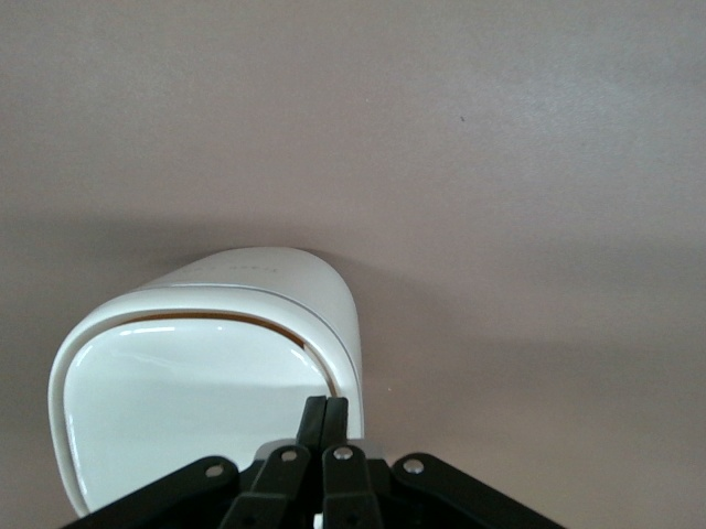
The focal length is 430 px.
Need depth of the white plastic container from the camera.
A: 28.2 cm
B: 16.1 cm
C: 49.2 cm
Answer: B
